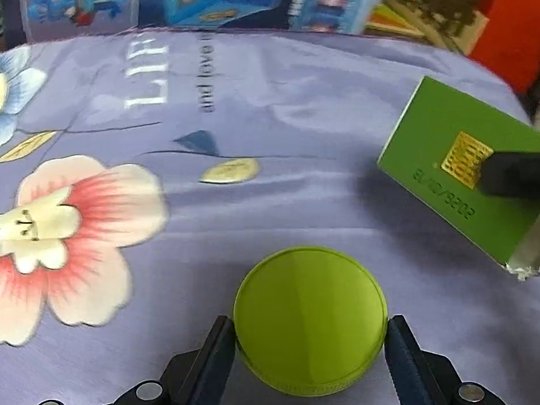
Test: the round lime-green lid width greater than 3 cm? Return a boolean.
true
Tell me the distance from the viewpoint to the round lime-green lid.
About 12.2 cm.
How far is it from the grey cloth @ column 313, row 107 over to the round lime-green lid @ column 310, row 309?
24.4 cm or so.
